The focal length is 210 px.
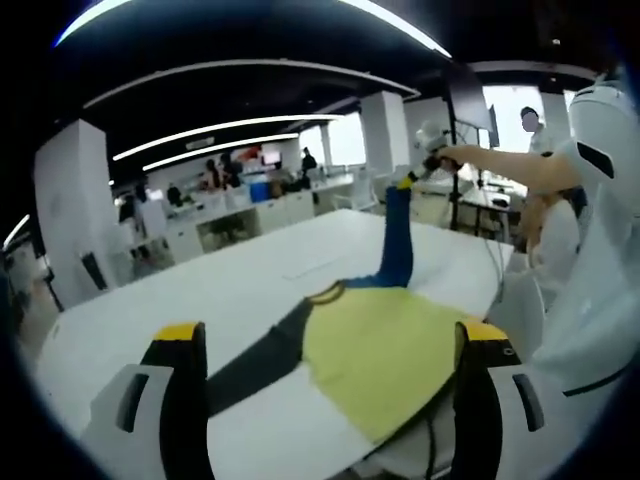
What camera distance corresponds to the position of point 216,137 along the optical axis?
516.9cm

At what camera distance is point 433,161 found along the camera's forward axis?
448mm

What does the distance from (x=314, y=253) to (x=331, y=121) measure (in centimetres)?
583.8

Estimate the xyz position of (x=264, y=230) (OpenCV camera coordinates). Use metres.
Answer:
(-0.799, -0.053, 2.564)

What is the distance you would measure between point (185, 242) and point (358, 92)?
4427 mm

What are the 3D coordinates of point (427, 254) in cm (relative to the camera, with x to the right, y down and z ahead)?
(38.1, 7.6, 75.4)

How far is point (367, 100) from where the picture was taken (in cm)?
407.5

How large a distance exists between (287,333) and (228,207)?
2.286m

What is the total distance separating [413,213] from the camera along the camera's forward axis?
368.9 cm

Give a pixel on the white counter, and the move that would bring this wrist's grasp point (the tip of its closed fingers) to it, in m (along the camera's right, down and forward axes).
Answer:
(200, 290), offset (-0.504, 0.170, 0.583)

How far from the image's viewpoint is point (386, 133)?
4.051 meters

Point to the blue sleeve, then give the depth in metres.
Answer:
(399, 235), 0.560 metres

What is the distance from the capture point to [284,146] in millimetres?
6012

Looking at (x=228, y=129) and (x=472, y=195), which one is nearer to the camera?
(x=472, y=195)

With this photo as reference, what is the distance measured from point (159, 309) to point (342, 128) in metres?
5.974

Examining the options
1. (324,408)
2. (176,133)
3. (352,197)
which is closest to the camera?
(324,408)

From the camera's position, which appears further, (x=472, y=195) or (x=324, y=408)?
(x=472, y=195)

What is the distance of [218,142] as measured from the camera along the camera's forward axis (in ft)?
17.627

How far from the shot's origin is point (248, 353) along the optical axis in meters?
0.417
